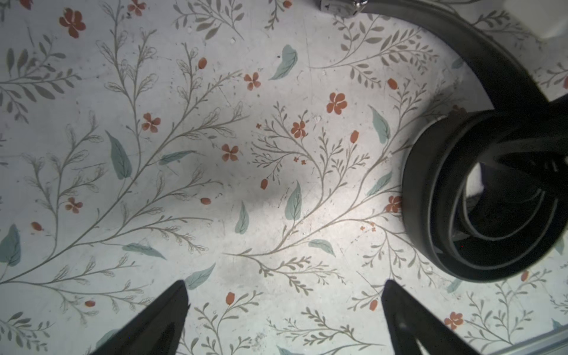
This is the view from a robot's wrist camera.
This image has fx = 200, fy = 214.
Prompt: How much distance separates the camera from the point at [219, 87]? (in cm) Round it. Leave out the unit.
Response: 15

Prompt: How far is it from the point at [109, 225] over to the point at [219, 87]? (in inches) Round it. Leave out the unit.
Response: 5

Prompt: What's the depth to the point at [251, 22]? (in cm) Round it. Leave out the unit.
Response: 15

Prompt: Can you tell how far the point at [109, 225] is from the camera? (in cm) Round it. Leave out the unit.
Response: 16

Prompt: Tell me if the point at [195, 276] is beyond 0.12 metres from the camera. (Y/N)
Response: Y

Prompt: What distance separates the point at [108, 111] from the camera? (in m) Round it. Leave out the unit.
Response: 0.15

